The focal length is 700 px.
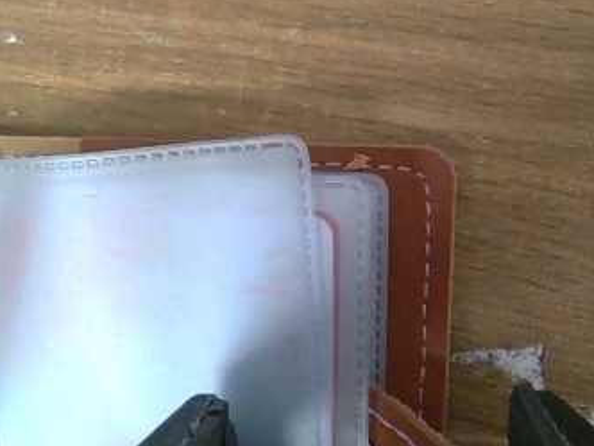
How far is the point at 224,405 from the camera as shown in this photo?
0.094 meters

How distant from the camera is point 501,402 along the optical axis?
99mm

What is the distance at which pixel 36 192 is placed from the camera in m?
0.101

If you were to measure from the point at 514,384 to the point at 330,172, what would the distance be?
4.0 centimetres

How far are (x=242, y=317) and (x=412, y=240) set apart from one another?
0.082 ft

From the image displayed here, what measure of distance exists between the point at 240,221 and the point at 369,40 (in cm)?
3.3

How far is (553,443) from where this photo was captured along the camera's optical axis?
0.248 feet

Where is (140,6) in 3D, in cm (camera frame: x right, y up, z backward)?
(-2.4, 3.4, -11.0)

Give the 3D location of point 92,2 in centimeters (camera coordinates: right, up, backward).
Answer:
(-3.2, 3.5, -11.3)

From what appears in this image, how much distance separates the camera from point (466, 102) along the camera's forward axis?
0.097 m

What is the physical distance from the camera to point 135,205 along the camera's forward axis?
0.096 m

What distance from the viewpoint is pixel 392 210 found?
0.314 ft

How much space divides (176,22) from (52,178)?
0.099 feet

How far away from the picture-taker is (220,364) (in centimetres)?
9.4

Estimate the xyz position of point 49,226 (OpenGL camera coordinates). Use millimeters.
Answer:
(-34, 0, -101)

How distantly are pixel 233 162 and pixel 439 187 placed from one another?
28mm

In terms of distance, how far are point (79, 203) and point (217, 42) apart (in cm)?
3.1

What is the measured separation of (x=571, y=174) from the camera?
0.093m
